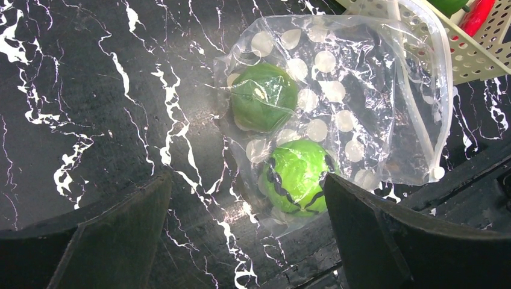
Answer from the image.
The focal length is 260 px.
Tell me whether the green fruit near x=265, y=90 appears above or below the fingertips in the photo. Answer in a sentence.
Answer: The green fruit near x=265, y=90 appears above the fingertips in the photo.
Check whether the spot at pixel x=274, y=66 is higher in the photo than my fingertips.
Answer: Yes.
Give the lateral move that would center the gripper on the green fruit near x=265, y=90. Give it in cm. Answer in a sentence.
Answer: Relative to the jaws, the side-to-side position of the green fruit near x=265, y=90 is 1.7 cm right.
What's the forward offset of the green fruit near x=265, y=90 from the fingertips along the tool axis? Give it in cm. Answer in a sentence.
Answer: The approach depth from the fingertips to the green fruit near x=265, y=90 is about 12.8 cm.
